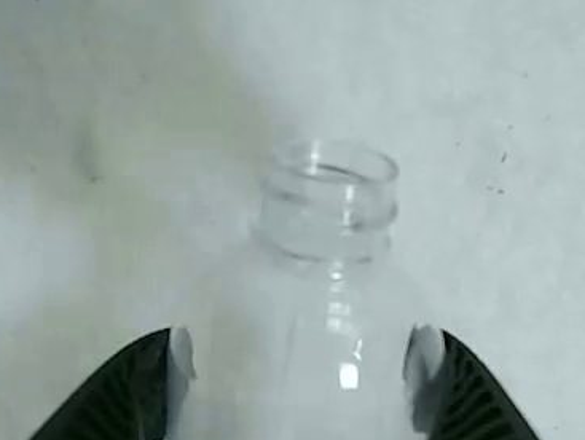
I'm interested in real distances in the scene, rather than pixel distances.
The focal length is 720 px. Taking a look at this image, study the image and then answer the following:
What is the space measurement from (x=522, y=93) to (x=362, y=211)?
0.143 ft

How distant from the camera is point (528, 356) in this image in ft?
0.582

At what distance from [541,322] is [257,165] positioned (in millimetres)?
80

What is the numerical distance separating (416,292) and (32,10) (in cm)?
10.2

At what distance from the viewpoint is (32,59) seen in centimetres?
15.0

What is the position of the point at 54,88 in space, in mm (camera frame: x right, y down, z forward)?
(-49, -27, 152)

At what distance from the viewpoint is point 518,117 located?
16.1 centimetres

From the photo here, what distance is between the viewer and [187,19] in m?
0.151

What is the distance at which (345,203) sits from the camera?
15.8cm

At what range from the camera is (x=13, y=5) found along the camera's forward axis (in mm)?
148

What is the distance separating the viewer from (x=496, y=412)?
0.351 ft

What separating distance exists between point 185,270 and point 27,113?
46 millimetres

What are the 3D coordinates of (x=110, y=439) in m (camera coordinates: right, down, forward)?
(-0.026, 0.031, 0.101)

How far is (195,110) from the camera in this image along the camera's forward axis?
6.12 inches

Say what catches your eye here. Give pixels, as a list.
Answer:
- uncapped bottle [298, 423]
- clear plastic bottle [330, 188]
